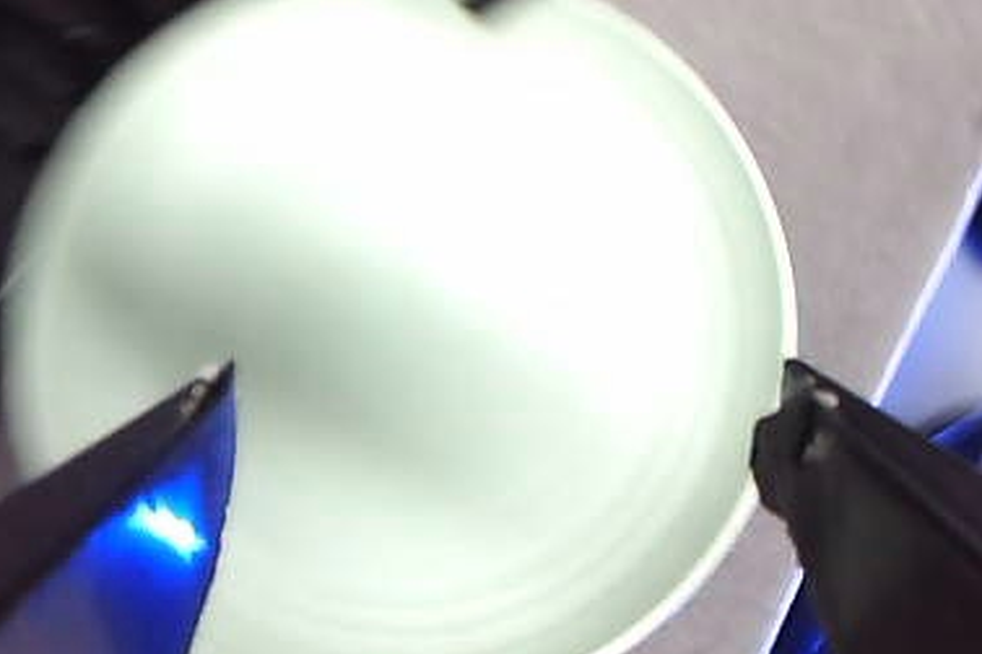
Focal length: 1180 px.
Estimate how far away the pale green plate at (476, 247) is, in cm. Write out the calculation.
Physical size ≈ 20.4 cm
Edge pixels: (163, 33), (655, 624)
Size in pixels = √((655 - 163)² + (624 - 33)²) = 769 px
Distance = focal length · physical size / size in pixels = 1180 · 20.4 / 769 = 31.3 cm
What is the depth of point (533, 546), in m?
0.301
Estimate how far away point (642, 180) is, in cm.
33.0
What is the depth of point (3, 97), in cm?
43.9
